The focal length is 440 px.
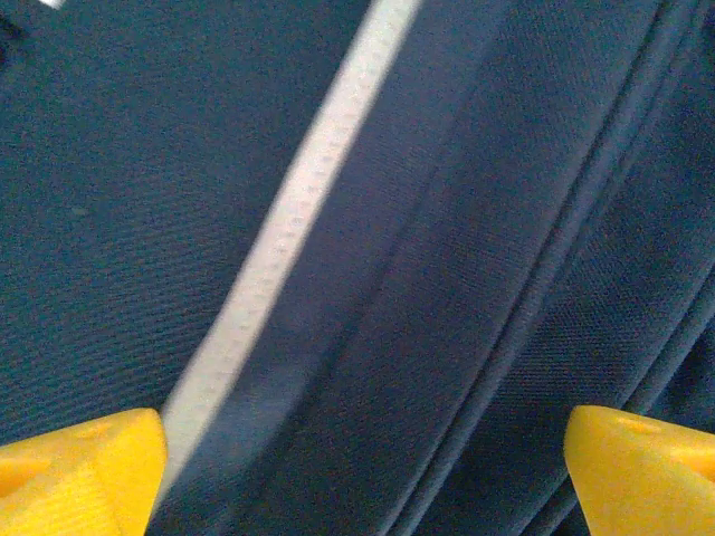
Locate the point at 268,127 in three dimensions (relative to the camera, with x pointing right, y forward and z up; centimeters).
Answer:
(-2.2, 11.0, 3.5)

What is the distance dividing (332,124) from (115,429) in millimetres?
80

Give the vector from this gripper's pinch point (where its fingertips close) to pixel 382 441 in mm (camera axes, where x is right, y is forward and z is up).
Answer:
(4, 9, -6)

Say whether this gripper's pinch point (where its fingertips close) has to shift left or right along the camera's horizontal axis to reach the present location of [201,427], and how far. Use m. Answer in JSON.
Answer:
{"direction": "left", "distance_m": 0.036}

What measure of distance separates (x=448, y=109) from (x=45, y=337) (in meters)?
0.11

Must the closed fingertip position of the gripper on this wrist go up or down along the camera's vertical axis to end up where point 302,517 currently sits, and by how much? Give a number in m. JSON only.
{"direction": "down", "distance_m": 0.023}

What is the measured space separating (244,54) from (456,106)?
2.26 inches

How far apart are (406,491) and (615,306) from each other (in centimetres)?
6.9

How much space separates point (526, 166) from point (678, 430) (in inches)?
2.51

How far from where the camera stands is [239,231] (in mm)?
103

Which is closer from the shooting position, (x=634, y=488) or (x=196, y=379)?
(x=634, y=488)

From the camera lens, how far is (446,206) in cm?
11.0

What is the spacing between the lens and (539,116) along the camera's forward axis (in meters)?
0.11

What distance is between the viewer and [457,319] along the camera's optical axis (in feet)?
0.35

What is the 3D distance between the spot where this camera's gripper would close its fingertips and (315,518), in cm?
2.7

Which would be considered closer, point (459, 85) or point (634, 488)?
point (634, 488)

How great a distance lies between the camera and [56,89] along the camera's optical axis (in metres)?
0.11

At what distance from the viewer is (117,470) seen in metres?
0.08

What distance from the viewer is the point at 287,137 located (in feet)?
0.36

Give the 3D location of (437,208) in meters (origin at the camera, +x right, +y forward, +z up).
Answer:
(0.020, 0.109, 0.015)

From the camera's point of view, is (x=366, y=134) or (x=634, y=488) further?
(x=366, y=134)

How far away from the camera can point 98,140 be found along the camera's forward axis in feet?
0.36

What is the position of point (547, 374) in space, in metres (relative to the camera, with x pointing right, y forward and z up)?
(0.047, 0.109, -0.027)

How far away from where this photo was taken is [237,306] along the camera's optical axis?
0.10m

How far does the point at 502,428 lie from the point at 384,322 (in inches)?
1.57
